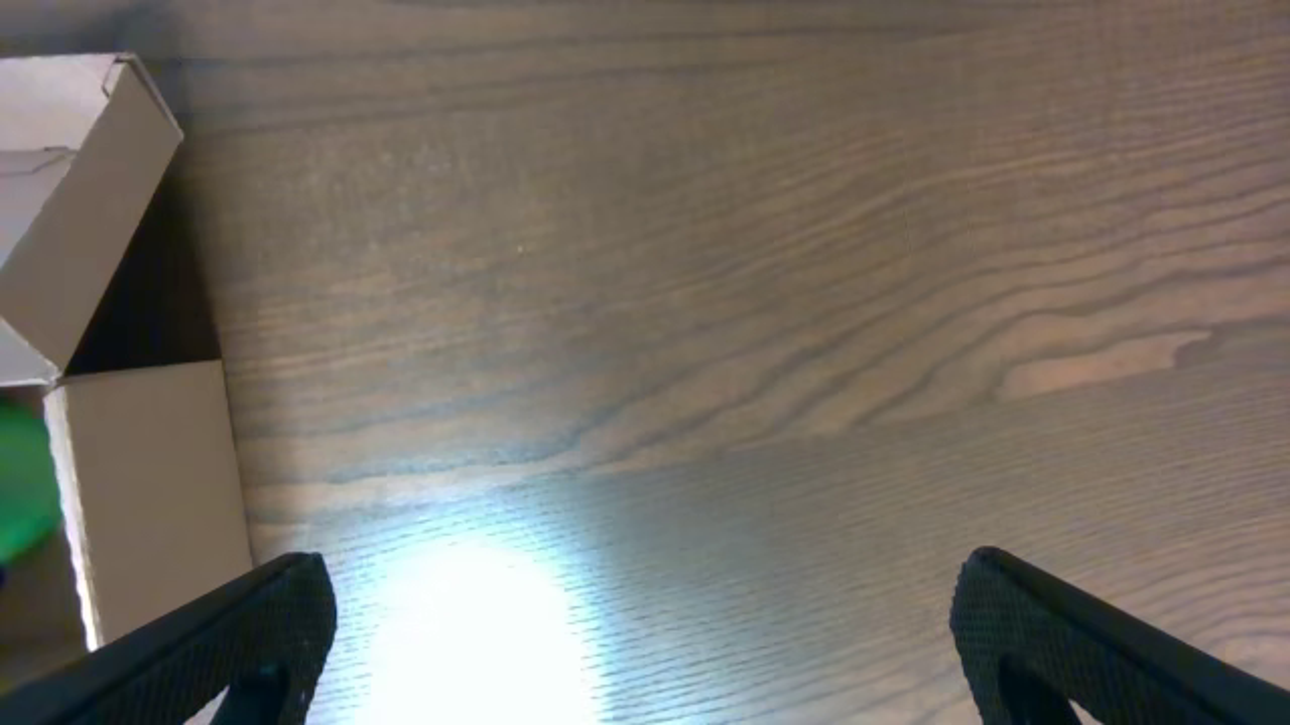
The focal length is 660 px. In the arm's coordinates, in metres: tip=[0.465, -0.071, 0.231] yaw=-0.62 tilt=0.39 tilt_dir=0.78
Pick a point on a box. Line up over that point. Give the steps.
Box: pixel (150, 546)
Spot straight below the gripper: (607, 405)
Offset right in the picture ≈ -0.185 m
Offset up in the picture ≈ -0.049 m
Picture right, in the arm's axes = (cos(yaw), sin(yaw)) = (cos(-0.62), sin(-0.62)) = (0.814, -0.581)
Picture up, in the arm's axes = (-sin(yaw), cos(yaw)) = (0.581, 0.814)
Move = offset right × picture right + offset up × picture up = -0.185 × (0.814, -0.581) + (-0.049) × (0.581, 0.814) = (-0.179, 0.068) m
Target = tip + move = (0.465, -0.071) + (-0.179, 0.068) = (0.286, -0.003) m
Distance to move = √((-0.179)² + 0.068²) = 0.191 m
Lined up before moving (within 0.02 m)? 0.191 ≥ 0.02, so no
